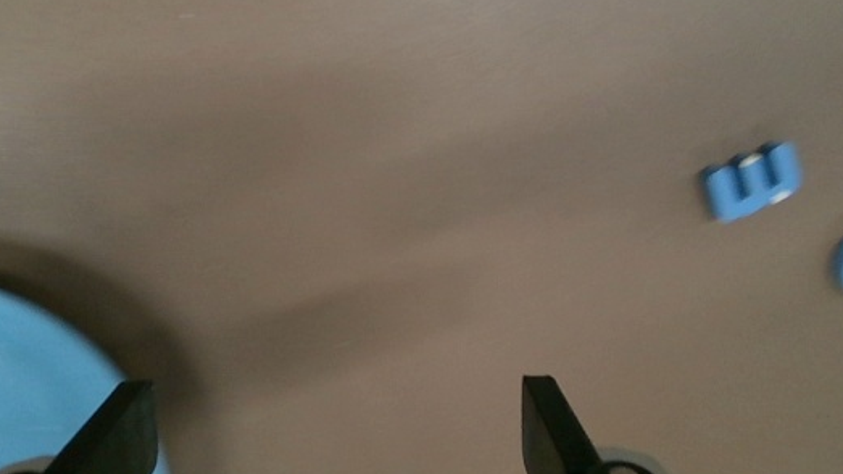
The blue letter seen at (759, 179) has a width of 2.3 cm.
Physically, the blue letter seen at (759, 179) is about 4.0 cm in length.
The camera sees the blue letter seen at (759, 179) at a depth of 26.3 cm.
